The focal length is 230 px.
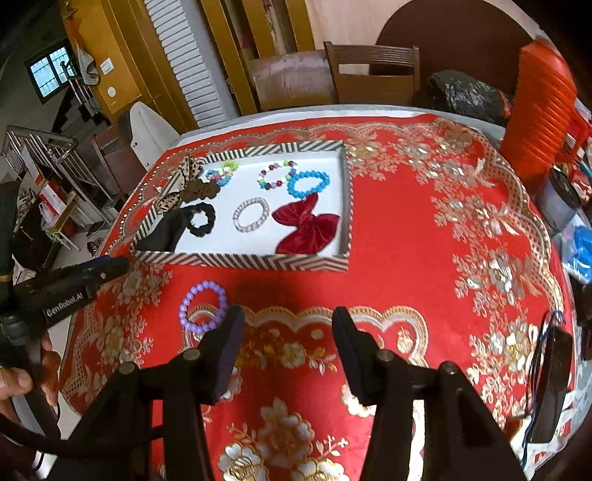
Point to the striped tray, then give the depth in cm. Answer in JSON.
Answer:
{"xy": [241, 259], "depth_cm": 25.7}

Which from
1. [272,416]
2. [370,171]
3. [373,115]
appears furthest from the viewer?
[373,115]

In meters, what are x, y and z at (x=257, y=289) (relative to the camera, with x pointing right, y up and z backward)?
(-0.034, -0.043, -0.262)

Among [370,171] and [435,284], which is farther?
[370,171]

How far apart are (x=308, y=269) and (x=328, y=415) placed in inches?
6.32

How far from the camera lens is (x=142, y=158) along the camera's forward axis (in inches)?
33.68

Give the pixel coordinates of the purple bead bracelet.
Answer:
(202, 308)

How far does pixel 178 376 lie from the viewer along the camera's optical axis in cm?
6.5

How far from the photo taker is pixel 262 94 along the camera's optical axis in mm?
854

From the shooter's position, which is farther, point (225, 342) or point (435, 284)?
point (435, 284)

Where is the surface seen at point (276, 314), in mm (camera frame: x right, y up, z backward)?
(-10, -67, -240)

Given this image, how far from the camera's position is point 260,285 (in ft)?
0.867

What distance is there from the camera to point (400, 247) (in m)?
0.252

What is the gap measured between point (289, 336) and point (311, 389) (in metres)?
0.060

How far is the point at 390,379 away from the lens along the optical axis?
0.064 metres

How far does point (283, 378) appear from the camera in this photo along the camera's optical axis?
200mm

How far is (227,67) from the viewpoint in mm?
775

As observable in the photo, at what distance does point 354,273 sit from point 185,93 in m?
1.234

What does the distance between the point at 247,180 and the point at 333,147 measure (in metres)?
0.158
